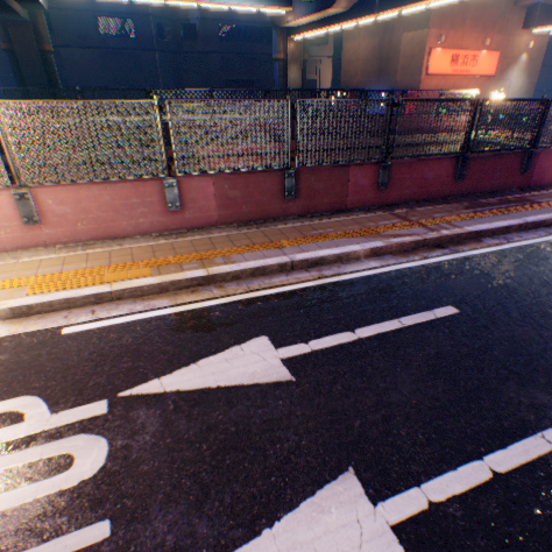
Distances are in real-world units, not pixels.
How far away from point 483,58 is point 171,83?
33.2 metres

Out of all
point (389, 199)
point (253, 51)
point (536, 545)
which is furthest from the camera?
point (253, 51)

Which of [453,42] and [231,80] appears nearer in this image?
[453,42]

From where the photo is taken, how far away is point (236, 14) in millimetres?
44766

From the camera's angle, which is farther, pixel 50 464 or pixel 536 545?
pixel 50 464

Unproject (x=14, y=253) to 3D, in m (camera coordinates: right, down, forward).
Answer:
(-4.38, -0.33, 6.57)

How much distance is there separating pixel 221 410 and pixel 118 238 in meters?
4.80

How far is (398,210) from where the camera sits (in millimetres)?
8810

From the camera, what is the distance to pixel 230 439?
3195 millimetres

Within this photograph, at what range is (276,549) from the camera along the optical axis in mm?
2349

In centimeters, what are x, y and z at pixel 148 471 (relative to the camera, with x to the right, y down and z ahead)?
(-103, 159, 294)

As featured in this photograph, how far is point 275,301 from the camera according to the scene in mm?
5440

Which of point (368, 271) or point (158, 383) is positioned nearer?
point (158, 383)

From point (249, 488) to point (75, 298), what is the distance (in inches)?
149

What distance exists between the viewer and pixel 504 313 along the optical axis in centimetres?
499

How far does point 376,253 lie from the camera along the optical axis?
268 inches

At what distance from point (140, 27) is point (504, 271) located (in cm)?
4755

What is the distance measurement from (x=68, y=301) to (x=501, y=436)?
539 cm

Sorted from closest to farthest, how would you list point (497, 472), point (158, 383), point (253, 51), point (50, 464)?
point (497, 472)
point (50, 464)
point (158, 383)
point (253, 51)

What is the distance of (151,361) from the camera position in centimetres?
423

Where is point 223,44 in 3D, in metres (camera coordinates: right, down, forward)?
(-5.85, -25.83, 45.39)

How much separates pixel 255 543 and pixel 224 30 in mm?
52377

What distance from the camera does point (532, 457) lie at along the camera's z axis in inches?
115
